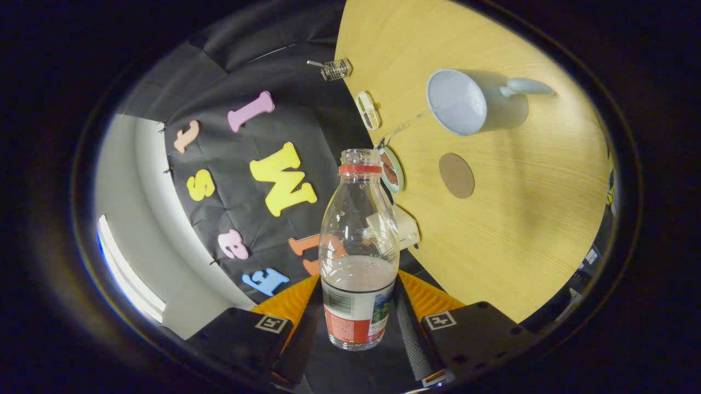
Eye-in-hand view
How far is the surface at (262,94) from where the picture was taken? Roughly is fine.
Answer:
27 inches
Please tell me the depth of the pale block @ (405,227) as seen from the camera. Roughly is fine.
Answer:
25 inches
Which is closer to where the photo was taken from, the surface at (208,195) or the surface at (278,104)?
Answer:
The surface at (278,104)
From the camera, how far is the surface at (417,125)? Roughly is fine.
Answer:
16 inches
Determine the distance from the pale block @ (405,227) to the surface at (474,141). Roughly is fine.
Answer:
18 inches
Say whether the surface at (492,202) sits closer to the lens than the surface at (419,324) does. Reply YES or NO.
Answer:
NO
